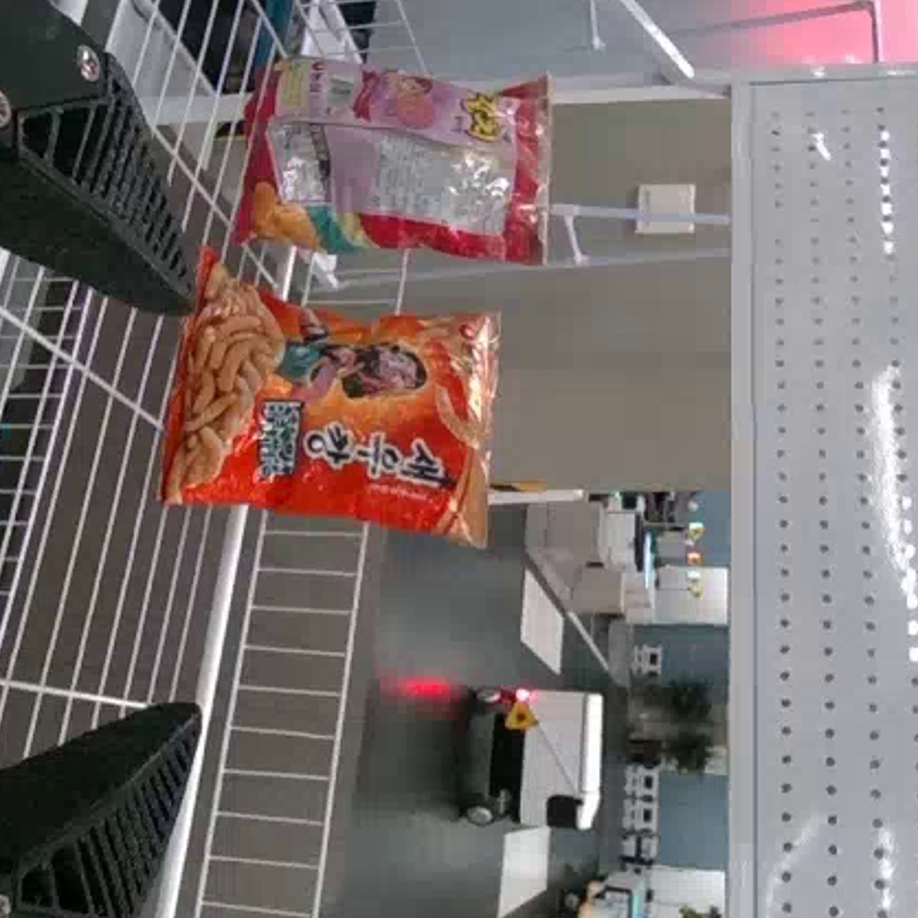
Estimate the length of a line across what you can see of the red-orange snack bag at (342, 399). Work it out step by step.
True size ≈ 20.1 cm
Edges: (176, 376), (491, 420)
Size in pixels = √((491 - 176)² + (420 - 376)²) = 318 px
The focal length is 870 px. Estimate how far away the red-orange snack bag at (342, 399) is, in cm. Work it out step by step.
Depth = focal length × true size / size in pixels = 870 × 20.1 / 318 = 55.0 cm
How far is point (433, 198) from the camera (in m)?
0.597
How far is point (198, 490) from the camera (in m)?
0.521
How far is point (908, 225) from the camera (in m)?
0.597
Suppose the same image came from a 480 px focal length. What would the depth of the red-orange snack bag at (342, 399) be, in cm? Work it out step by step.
Depth = focal length × true size / size in pixels = 480 × 20.1 / 318 = 30.3 cm
